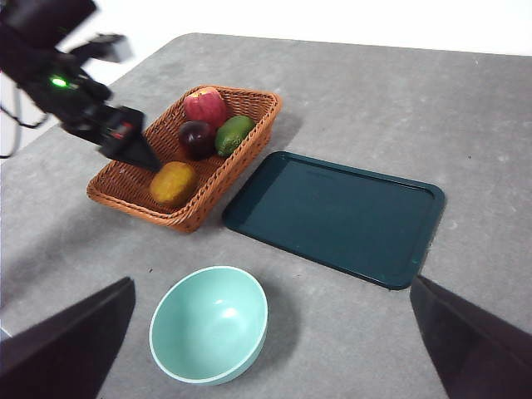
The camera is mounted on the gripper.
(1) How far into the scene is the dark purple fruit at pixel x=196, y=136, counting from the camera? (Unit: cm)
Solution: 57.6 cm
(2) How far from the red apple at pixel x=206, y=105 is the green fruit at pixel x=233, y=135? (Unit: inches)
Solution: 3.3 in
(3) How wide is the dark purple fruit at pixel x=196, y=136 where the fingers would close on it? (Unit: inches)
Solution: 2.1 in
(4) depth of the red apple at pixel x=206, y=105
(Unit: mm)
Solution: 609 mm
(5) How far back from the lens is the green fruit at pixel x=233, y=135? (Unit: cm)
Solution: 56.7 cm
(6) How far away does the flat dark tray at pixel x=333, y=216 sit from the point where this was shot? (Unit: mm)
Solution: 489 mm
